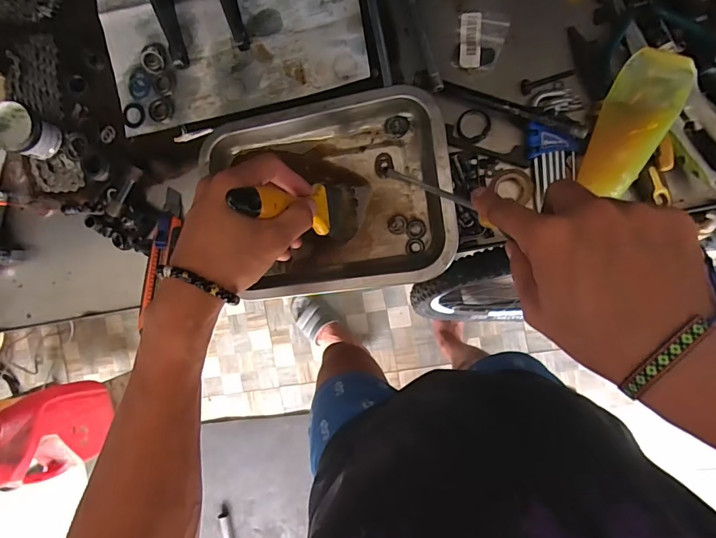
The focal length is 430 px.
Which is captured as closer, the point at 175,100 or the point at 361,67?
the point at 361,67

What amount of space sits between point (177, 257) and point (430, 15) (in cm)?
36.0

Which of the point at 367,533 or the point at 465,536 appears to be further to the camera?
the point at 367,533

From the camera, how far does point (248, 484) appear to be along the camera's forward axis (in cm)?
149.9

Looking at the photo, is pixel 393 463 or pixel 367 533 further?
pixel 393 463

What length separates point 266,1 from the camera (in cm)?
46.9

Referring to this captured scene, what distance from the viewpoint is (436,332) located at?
127.8 centimetres

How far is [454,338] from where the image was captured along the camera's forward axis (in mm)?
1176

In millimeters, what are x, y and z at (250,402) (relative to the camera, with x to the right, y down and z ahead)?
(-374, 463, 1480)

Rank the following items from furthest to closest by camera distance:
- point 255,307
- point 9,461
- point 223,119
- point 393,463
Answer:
point 255,307, point 9,461, point 223,119, point 393,463

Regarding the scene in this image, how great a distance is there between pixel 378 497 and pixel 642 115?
40.2 cm

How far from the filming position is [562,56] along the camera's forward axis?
0.426m

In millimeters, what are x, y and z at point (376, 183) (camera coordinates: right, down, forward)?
(19, -92, 458)

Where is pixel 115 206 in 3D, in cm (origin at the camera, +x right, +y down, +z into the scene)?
(-28.6, -7.3, 49.9)

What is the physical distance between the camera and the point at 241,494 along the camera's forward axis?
1.501 m

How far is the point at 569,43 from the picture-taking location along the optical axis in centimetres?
42.4

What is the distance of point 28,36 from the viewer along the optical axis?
51.1cm

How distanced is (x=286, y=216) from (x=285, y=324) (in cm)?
113.1

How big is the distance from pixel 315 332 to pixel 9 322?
34.59 inches

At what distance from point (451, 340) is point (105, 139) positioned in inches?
37.54

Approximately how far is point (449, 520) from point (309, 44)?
0.458m

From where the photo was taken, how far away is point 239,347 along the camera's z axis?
147.9 centimetres

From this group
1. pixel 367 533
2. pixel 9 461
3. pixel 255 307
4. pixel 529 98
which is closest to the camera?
pixel 367 533
